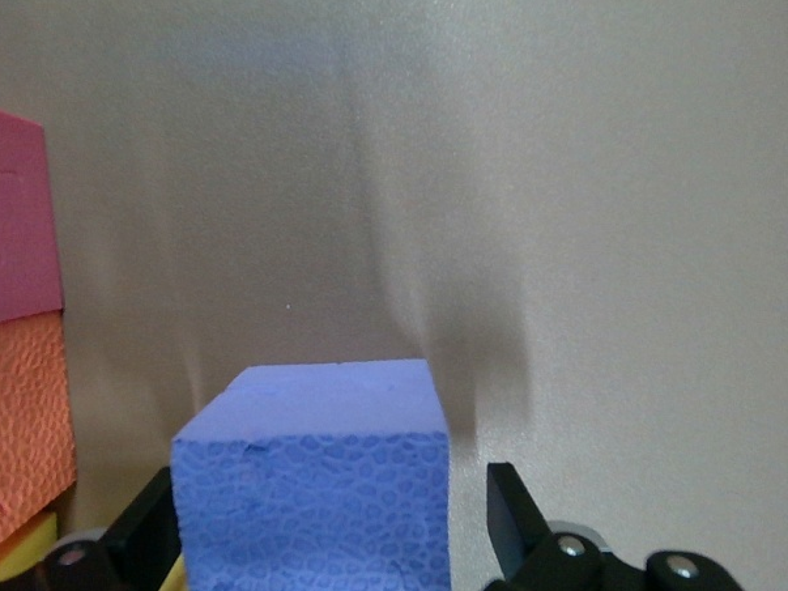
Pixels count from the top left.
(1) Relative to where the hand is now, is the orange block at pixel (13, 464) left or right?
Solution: left
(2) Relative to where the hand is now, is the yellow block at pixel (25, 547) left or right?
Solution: left
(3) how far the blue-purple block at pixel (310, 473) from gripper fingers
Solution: 0.06 m
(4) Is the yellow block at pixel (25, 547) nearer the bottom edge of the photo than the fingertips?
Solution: yes
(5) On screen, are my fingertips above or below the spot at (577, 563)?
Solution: above
